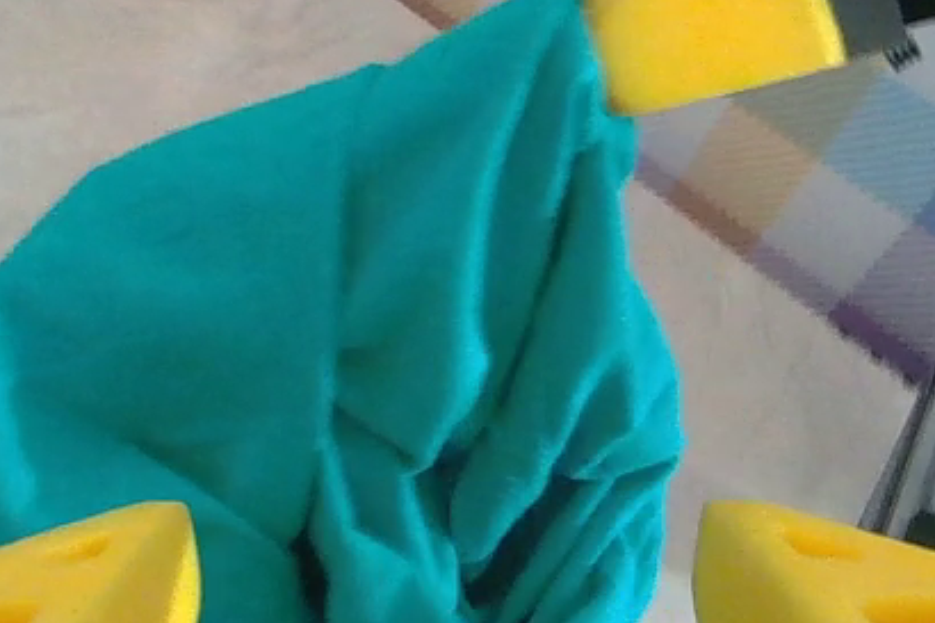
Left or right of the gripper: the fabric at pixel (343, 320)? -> left
